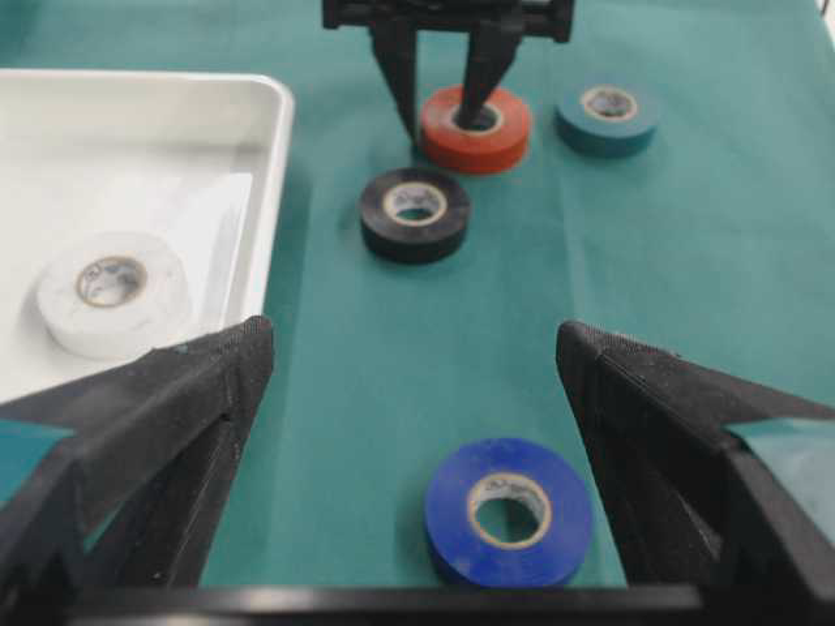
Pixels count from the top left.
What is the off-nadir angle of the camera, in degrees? About 40°.
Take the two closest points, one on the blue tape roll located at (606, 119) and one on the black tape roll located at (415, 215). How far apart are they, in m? About 0.10 m.
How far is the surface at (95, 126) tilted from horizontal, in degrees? About 69°.
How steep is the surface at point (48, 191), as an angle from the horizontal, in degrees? About 1°.
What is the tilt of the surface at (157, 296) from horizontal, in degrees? About 6°.
